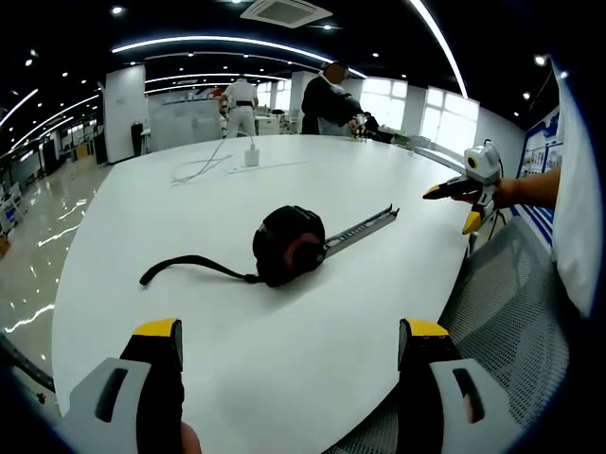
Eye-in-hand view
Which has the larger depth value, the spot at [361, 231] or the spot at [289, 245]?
The spot at [361, 231]

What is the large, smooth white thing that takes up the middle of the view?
A white tabletop

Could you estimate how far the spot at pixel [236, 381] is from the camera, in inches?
5.2 inches

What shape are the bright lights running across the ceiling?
Long, thin strips

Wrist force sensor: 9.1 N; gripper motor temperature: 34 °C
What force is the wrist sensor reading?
The wrist force sensor reads 9.1 N.

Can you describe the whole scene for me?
The view looks across a white table in a large indoor room, with a tape measure lying on the table and a gripper's yellow-tipped fingers at the bottom. People are near the far side of the table, and another yellow-tipped gripper is held out from the right. The room has a dark ceiling with bright lights, and windows let in daylight at the back.

